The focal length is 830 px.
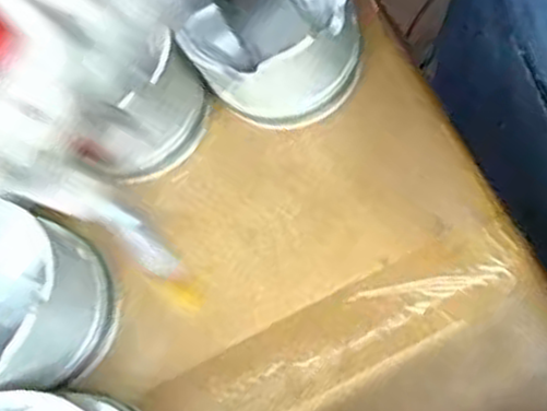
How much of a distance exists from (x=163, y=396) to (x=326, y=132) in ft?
0.545

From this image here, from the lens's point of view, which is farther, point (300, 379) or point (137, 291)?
point (137, 291)

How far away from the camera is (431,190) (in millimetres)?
457

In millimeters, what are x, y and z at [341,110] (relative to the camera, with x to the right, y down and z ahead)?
(40, -54, 473)

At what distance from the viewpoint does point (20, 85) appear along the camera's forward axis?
0.250 metres

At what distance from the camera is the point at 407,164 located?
1.519 feet

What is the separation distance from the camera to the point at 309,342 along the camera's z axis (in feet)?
1.499

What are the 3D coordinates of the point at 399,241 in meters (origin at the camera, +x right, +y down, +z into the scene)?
(0.070, 0.019, 0.456)

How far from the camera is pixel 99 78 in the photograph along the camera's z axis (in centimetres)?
25.6

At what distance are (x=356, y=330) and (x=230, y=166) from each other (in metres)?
0.115

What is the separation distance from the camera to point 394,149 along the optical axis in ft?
1.531

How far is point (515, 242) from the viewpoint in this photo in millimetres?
449

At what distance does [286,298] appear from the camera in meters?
0.465

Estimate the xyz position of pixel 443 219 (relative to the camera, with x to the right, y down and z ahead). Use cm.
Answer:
(9.4, 0.7, 45.1)

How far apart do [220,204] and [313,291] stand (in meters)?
0.071

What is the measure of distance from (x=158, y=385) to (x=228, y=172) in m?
0.119

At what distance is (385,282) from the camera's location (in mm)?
452

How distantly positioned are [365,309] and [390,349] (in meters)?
0.025

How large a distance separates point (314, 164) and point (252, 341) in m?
0.102
